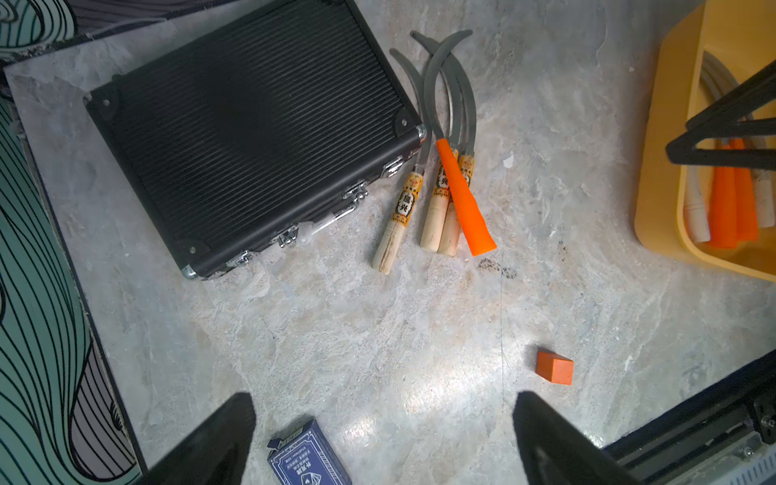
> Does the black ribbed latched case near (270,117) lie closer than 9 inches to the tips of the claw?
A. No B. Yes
A
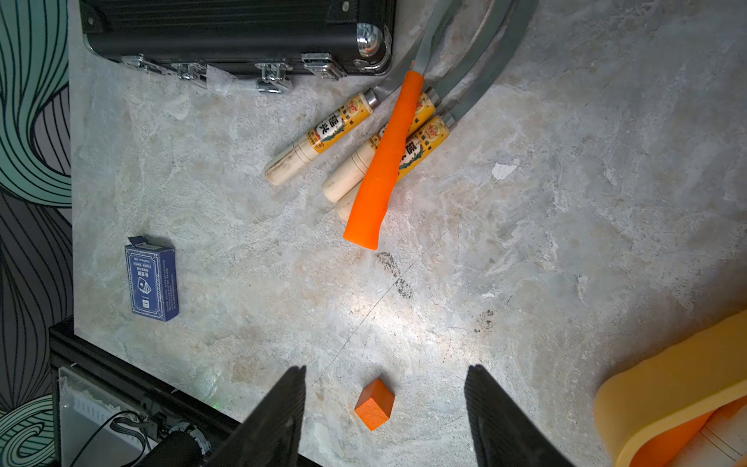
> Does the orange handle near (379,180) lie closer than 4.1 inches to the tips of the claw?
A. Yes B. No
B
